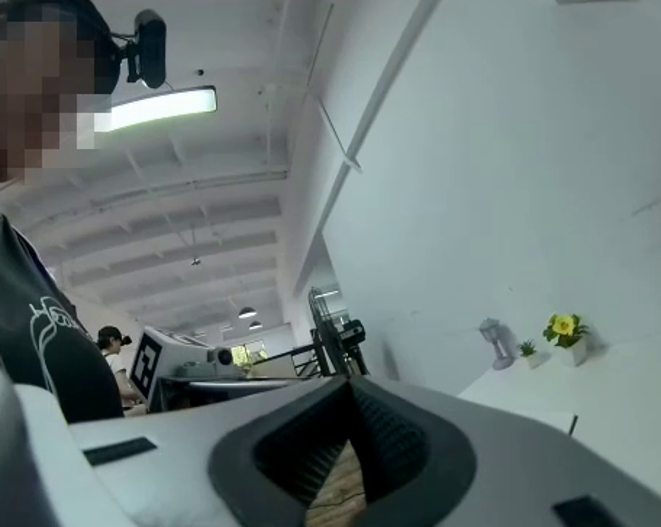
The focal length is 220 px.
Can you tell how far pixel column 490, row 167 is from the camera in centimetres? 57
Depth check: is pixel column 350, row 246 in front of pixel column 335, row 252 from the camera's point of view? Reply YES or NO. YES
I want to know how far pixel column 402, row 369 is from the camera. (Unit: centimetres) 131
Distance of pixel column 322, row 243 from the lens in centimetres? 252
